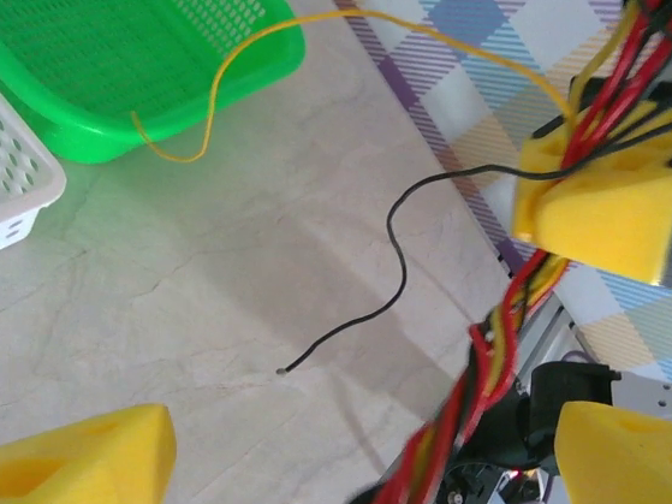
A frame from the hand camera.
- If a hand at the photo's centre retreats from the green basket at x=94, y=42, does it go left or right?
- right
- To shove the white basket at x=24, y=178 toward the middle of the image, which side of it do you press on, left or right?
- left
